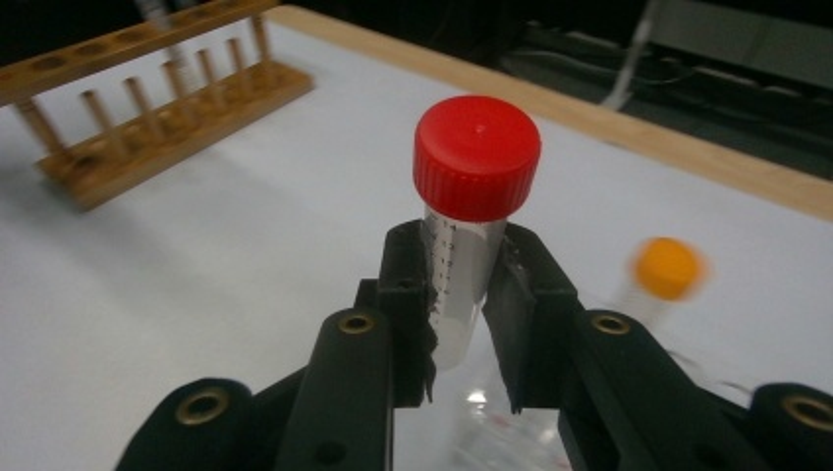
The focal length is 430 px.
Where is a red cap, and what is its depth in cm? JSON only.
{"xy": [478, 140], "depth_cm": 6.4}
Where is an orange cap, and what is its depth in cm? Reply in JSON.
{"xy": [668, 269], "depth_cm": 13.9}
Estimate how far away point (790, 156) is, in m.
1.41
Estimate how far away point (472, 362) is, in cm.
24.5
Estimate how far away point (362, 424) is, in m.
0.05
